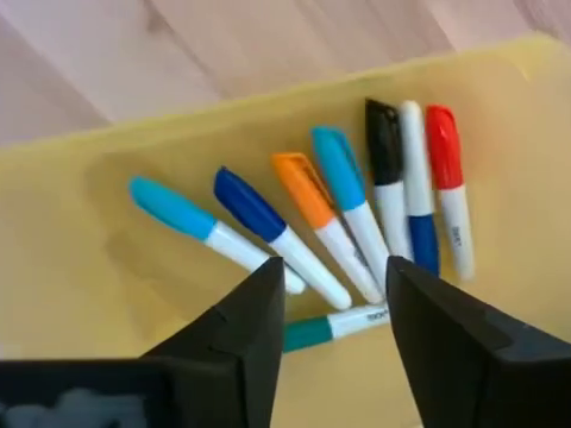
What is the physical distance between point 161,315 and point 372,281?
10.4cm

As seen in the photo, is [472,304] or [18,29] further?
[18,29]

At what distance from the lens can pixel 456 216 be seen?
0.179m

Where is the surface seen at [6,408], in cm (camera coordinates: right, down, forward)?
(-2.6, 1.8, 3.8)

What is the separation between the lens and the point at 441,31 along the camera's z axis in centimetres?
16.8

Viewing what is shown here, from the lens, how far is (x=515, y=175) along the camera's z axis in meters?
0.188

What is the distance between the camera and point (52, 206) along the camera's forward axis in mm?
176

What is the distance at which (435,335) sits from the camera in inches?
2.97

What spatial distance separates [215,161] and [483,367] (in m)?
0.140

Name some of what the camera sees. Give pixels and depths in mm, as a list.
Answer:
- yellow bin [35, 274]: 183 mm

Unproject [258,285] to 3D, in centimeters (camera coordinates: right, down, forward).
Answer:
(-0.6, 1.6, 8.5)

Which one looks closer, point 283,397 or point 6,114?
point 6,114

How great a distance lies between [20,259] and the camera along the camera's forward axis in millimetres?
181

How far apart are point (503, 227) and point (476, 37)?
0.094 m

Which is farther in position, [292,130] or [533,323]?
[533,323]

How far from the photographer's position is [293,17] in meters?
0.162

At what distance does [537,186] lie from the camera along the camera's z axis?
0.190m

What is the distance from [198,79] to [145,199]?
55 mm
